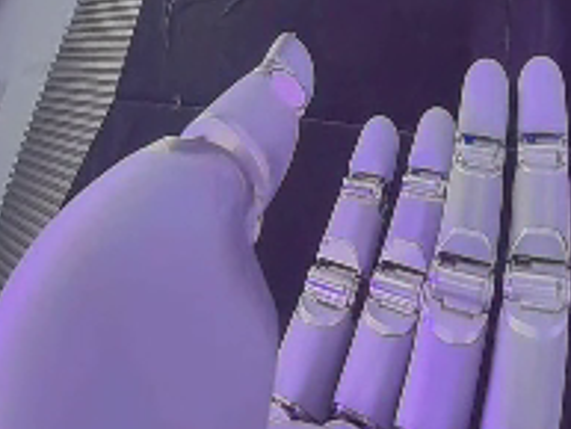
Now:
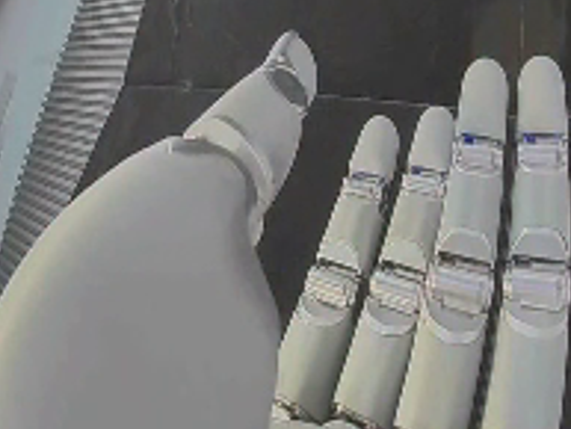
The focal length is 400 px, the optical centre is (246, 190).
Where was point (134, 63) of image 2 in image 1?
[125, 78]
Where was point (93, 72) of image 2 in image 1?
[84, 84]
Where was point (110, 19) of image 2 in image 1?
[103, 32]
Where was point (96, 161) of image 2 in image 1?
[84, 173]
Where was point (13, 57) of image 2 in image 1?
[4, 65]
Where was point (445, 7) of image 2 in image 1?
[432, 36]
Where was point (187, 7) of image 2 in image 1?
[180, 25]
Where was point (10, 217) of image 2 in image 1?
out of view
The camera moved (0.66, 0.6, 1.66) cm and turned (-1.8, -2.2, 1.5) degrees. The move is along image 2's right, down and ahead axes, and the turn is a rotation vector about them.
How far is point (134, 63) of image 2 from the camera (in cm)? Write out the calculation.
Same point in image 1: (125, 78)
Lens distortion: too large to triangulate
Depth ≈ 116.7 cm
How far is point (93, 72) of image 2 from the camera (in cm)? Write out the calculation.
Same point in image 1: (84, 84)
Lens distortion: too large to triangulate
Depth ≈ 131.8 cm
